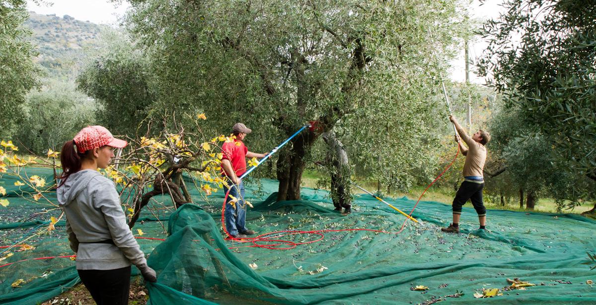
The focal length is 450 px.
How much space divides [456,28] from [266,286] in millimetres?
6194

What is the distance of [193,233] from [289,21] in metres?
5.31

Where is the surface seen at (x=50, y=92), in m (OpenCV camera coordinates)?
(-14.38, -3.46, 26.16)

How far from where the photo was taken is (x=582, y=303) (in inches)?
168

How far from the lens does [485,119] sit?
69.9 feet

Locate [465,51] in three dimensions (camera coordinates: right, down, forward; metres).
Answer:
(3.53, -2.13, 9.48)

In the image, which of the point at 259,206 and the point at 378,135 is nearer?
the point at 378,135

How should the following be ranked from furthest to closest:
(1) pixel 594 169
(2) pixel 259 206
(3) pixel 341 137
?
(2) pixel 259 206
(3) pixel 341 137
(1) pixel 594 169

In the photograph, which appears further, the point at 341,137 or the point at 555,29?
the point at 341,137

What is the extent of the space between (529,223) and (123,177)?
8895 millimetres

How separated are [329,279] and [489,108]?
60.9ft

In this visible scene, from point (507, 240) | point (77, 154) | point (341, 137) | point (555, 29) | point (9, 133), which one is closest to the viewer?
point (77, 154)

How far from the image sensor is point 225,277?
13.7ft

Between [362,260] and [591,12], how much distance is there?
4.03 metres

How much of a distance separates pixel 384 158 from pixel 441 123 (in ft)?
14.7

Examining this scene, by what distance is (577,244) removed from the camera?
794cm

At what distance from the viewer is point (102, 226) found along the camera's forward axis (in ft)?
9.54

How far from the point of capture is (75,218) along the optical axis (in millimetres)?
2918

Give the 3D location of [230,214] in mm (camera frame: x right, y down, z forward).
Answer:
(-1134, 1046, 7590)

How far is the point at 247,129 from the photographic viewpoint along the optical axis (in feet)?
25.0

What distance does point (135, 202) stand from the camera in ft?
14.6

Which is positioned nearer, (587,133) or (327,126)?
(587,133)

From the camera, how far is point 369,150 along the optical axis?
855 centimetres
